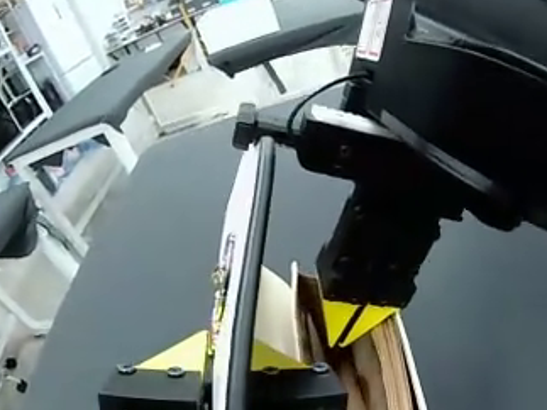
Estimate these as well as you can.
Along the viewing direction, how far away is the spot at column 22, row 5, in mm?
3201
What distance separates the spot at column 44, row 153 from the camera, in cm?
139.0
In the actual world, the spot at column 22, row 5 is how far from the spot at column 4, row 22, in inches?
13.3
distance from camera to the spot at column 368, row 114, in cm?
12.1
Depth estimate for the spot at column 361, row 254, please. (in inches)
6.2
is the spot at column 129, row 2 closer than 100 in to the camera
No
